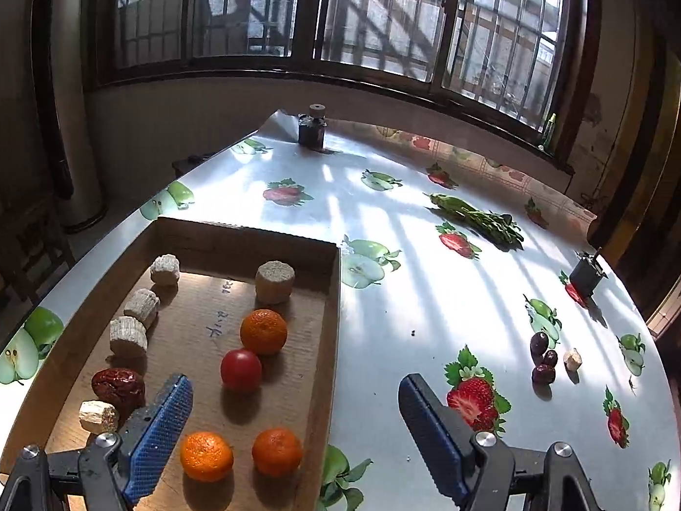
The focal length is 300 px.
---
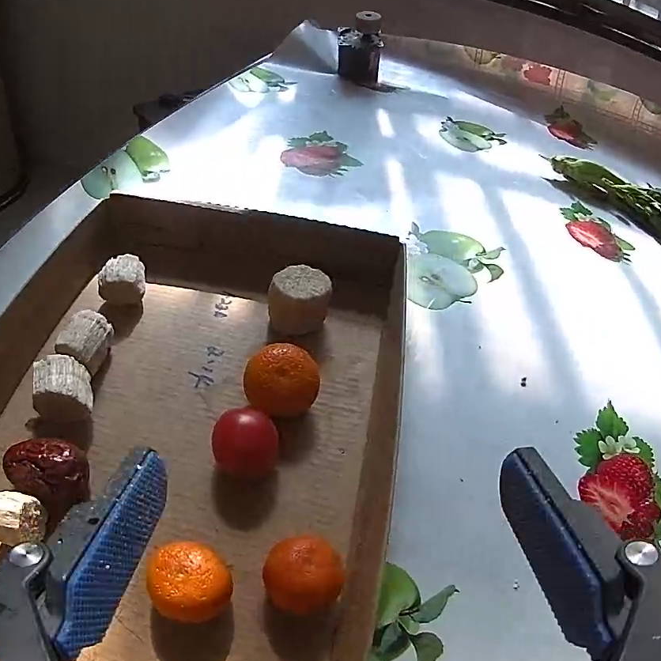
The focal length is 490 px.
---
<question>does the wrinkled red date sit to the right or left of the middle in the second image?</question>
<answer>Left</answer>
